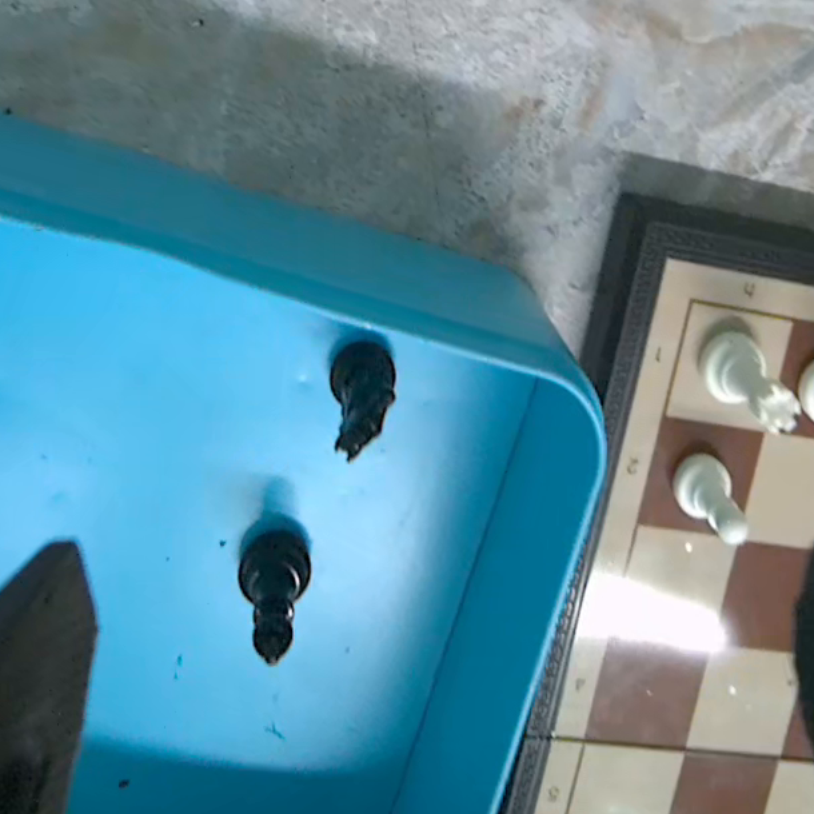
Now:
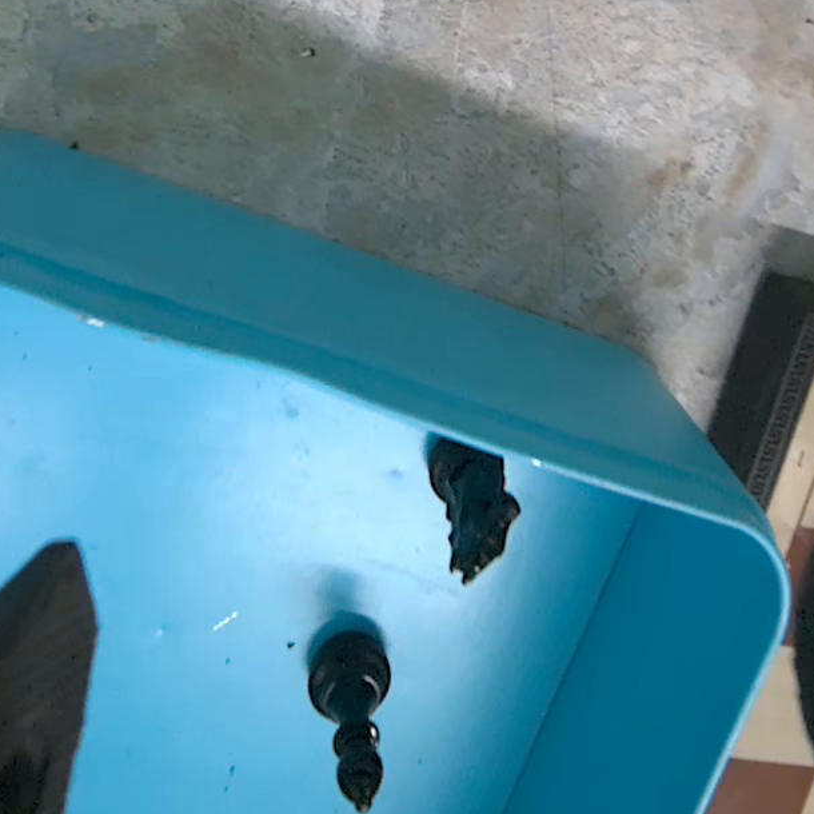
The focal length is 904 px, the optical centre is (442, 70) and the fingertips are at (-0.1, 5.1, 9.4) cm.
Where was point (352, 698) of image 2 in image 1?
[273, 582]
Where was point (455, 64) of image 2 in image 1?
[325, 25]
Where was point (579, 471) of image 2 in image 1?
[446, 345]
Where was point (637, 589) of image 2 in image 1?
[528, 479]
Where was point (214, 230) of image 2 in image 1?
[119, 168]
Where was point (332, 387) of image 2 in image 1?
[236, 282]
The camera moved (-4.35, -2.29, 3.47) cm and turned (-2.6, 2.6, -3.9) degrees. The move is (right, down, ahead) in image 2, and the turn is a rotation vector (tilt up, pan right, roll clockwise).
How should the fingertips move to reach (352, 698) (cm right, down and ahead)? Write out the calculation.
Same point in image 1: (273, 582)
Lens distortion: small
Without the rotation = (273, 582) rotated by (2.6, -2.6, 3.9) degrees = (202, 520)
Disparity in y = 520 − 698 = -178 px
Pixels from centre = 520 − 70 = 450 px
Depth = (focal length × move down − pixels from centre × move ahead) / disparity = (904 × (-2.29) − 450 × 3.47) / (-178) = (-2070.16 − 1561.5) / (-178) = -3631.66 / (-178) = 20.4 cm
Right of the camera ≈ -2.0 cm
Down from the camera ≈ 13.2 cm
From the fingertips = (right, down, depth) − fingertips = (-2.0, 13.2, 20.4) − (-0.1, 5.1, 9.4) = (-1.9, 8.1, 11.0) cm
If I closed now, would that point be between the fingertips? no
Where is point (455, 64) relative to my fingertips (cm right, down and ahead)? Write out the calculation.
Same point in image 1: (325, 25)
Lens distortion: small
Without the rotation = (325, 25) rotated by (2.6, -2.6, 3.9) degrees = (287, -26)
Disparity in x = 287 − 455 = -168 px
Pixels from centre = 287 − 442 = -155 px
Depth = (focal length × move right − pixels from centre × move ahead) / disparity = (904 × (-4.35) − (-155) × 3.47) / (-168) = (-3932.4 − (-537.85)) / (-168) = -3394.55 / (-168) = 20.2 cm
Right of the camera = (x − centre x) × depth / focal length = (455 − 442) × 20.2 / 904 = 0.3 cm
Down from the camera = (y − centre y) × depth / focal length = (64 − 70) × 20.2 / 904 = -0.1 cm
From the fingertips = (right, down, depth) − fingertips = (0.3, -0.1, 20.2) − (-0.1, 5.1, 9.4) = (0.4, -5.2, 10.8) cm
If I closed now, would that point be between the fingertips? no
